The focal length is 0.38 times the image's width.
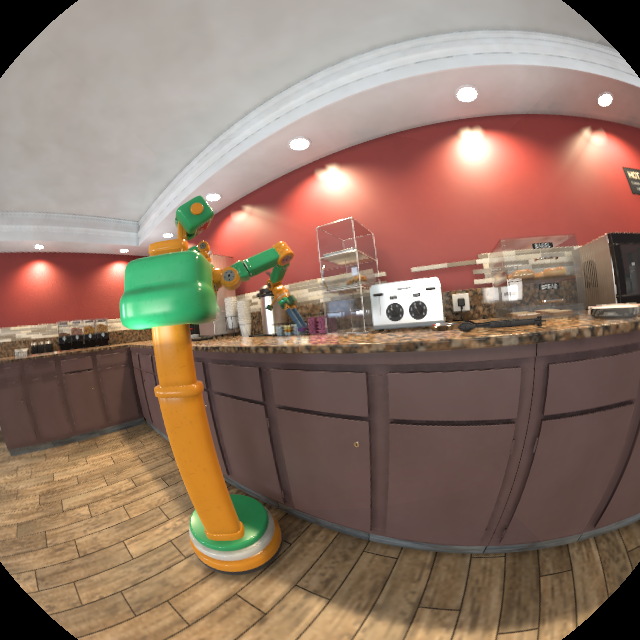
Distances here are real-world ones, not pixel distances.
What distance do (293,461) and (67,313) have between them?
9.887ft

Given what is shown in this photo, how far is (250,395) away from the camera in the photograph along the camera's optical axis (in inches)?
37.78

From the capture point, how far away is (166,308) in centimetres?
52.9

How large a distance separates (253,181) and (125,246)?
1.93 metres

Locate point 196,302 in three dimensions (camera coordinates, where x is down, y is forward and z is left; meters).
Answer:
(-0.045, 0.561, 0.315)

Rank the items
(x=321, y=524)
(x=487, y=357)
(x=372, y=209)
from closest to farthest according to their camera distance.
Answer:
(x=487, y=357) < (x=321, y=524) < (x=372, y=209)

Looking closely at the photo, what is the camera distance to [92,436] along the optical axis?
1475mm

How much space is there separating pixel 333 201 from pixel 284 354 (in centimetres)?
102.7

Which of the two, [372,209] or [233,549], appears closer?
[233,549]

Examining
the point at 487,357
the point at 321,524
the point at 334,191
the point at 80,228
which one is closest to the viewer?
the point at 487,357

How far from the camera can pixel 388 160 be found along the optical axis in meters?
1.17

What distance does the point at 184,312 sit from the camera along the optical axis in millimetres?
545

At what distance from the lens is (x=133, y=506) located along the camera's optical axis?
31.81 inches

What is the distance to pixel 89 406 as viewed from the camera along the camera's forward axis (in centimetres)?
151.2

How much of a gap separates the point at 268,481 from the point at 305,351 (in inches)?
28.68

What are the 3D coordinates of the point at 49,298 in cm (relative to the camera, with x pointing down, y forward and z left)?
(-24.5, 148.5, 307.7)

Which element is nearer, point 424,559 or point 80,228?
point 424,559

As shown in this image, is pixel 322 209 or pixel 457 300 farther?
pixel 322 209

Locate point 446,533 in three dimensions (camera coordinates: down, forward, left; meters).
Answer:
(0.766, 0.539, -0.454)

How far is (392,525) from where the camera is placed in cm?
64.9

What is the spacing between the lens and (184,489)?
1093 millimetres

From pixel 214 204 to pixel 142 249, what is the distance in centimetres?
145.2

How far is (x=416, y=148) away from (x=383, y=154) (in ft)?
0.68
